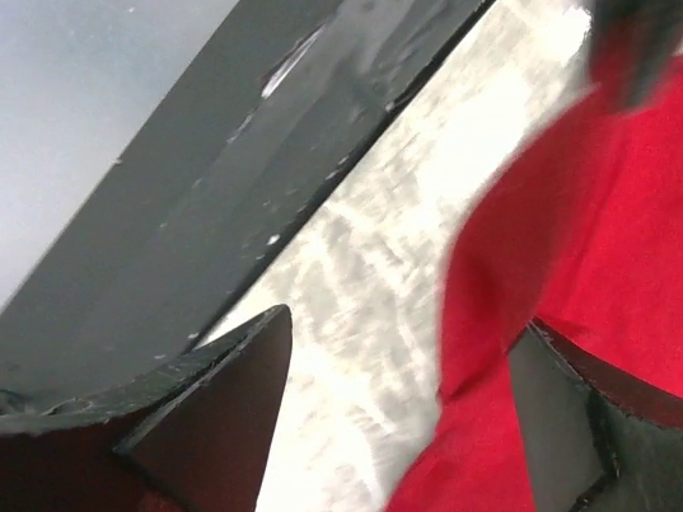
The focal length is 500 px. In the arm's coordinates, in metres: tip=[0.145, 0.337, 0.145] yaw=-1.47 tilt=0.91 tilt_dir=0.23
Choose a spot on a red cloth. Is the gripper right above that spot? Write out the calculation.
Red cloth: at (649, 230)
Spot straight below the gripper: (446, 295)
Offset right in the image ≈ 0.106 m
Offset up in the image ≈ 0.035 m
Image right, in the arm's axes = (cos(yaw), sin(yaw)) = (cos(-1.47), sin(-1.47)) = (0.101, -0.995)
Image up, in the arm's axes = (-sin(yaw), cos(yaw)) = (0.995, 0.101)
Move = offset right · image right + offset up · image up = 0.106 · (0.101, -0.995) + 0.035 · (0.995, 0.101) = (0.046, -0.102) m
New position = tip + move = (0.145, 0.337) + (0.046, -0.102) = (0.191, 0.235) m
Length of the move = √(0.046² + (-0.102)²) = 0.112 m
Lined up (within 0.02 m)? 0.112 ≥ 0.02, so no
